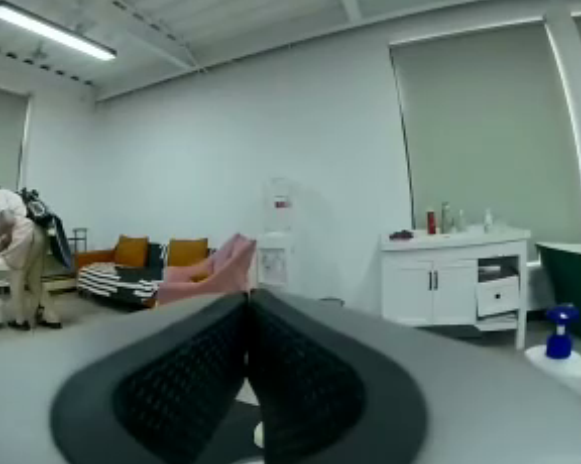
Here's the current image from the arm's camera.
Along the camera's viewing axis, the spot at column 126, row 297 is 2.62 m out.
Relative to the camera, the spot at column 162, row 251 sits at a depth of 3.17 m.
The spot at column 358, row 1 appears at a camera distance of 2.12 m.
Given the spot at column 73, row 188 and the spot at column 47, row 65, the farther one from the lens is the spot at column 73, row 188.
